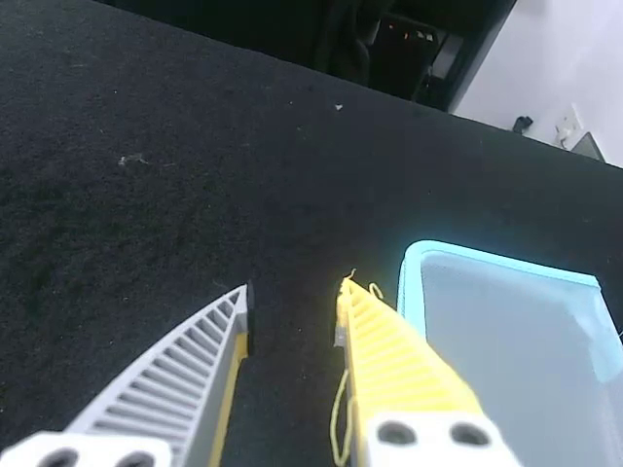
Q1. For the log: distance between the pouch @ [507, 330] and point [332, 344]? Answer in a sentence.
A1. The Euclidean distance from the pouch @ [507, 330] to point [332, 344] measures 9.8 cm.

Q2. How far away does the pouch @ [507, 330] sit from the point where this was shot? Answer in a sentence.
A2. Relative to the camera, the pouch @ [507, 330] sits at a depth of 24.5 cm.

Q3. Could you tell me how far apart point [339, 211] and point [60, 420] really are? Answer in a sentence.
A3. Measured in 3D, the distance from point [339, 211] to point [60, 420] is 19.6 cm.

Q4. Is point [60, 420] farther from the camera than point [425, 235], or is it the other way around? Answer in a sentence.
A4. Seen from the camera, of point [60, 420] and point [425, 235] the further one is point [425, 235].

Q5. Can you see whether point [339, 211] or point [320, 120] is farther from the camera? Answer in a sentence.
A5. From the camera's viewpoint, the farther of point [339, 211] and point [320, 120] is point [320, 120].

Q6. Point [488, 174] or point [276, 384], which one's closer? Answer in a sentence.
A6. When point [276, 384] and point [488, 174] are compared by distance to the camera, the closer is point [276, 384].

Q7. Is point [332, 344] at less than 46 cm from the camera? (Y/N)
A7. Y.

Q8. How distant is point [488, 174] from point [320, 120]? Answer in a sentence.
A8. The direct distance between point [320, 120] and point [488, 174] works out to 14.8 cm.

